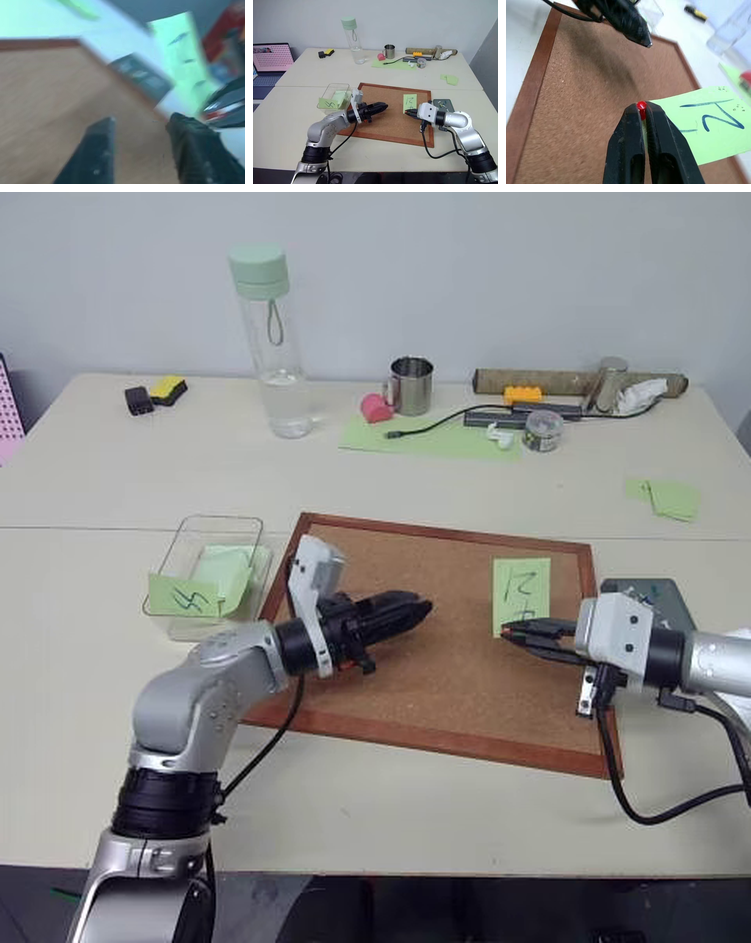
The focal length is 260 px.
The real-world distance between the spot at 98,133 and the spot at 18,115 is approximately 145 mm.
The tray at 139,75 appears at a camera distance of 400 mm.
Measured from the camera, the spot at 98,133 is 76 mm away.
The photo places the spot at 92,135 at a depth of 76 mm.
By my estimate, the spot at 18,115 is 201 mm from the camera.
